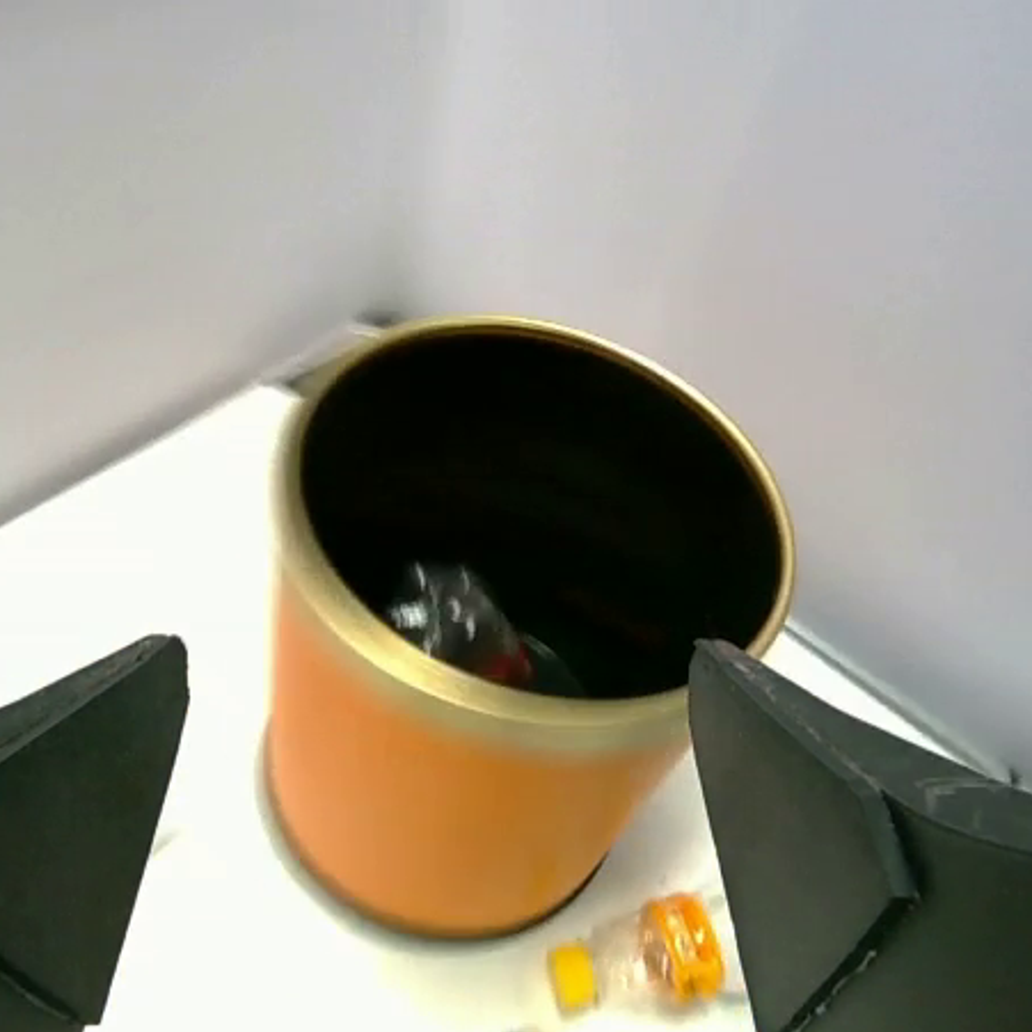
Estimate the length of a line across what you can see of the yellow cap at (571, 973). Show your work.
Actual size ≈ 3.3 cm
Opposite edges: (566, 946), (579, 1009)
Size in the image = √((579 - 566)² + (1009 - 946)²) = 64 px
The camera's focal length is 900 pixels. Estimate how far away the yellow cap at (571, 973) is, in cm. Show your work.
Distance from the camera = focal length · actual size / size in the image = 900 · 3.3 / 64 = 46.4 cm
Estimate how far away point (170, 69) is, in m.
0.533
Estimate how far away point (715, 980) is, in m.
0.481
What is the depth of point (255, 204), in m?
0.652
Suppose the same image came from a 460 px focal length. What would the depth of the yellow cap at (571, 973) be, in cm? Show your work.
Distance from the camera = focal length · actual size / size in the image = 460 · 3.3 / 64 = 23.7 cm
